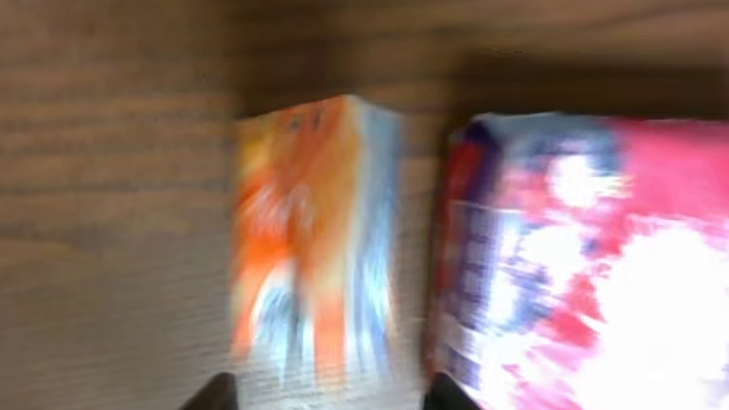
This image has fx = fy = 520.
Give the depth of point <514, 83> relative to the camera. Roughly 21.3 cm from the viewpoint.
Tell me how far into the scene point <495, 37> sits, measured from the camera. About 21.0 cm.
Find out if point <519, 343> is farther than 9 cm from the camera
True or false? true
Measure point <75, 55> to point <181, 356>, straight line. I get 12.4 cm.
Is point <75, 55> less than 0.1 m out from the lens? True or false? false
